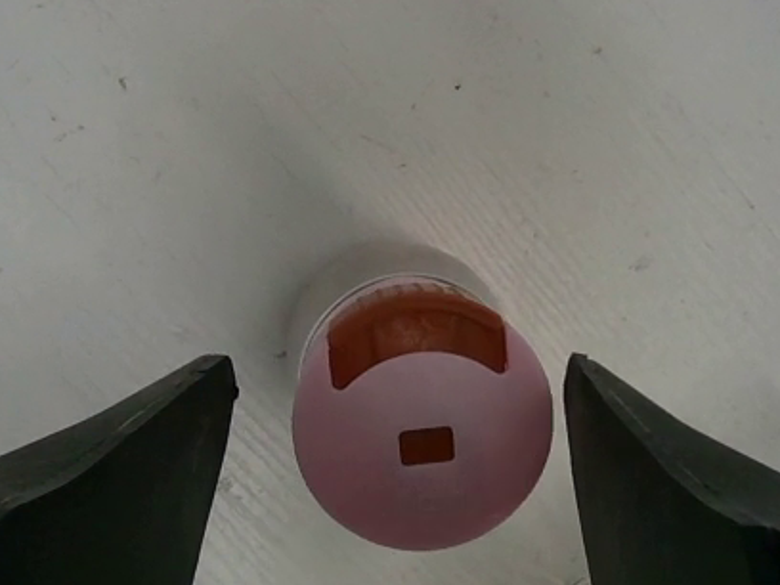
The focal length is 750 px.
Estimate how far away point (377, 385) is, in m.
0.128
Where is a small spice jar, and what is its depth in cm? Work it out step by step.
Pixel: (421, 433)
Edge pixels: (295, 401), (549, 390)
Size in the image = sqrt((549 - 295)^2 + (401 - 390)^2) = 254 px
True size ≈ 4.5 cm
Distance = focal length * true size / size in the image = 750 * 4.5 / 254 = 13.3 cm
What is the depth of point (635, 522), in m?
0.100
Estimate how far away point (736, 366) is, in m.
0.248
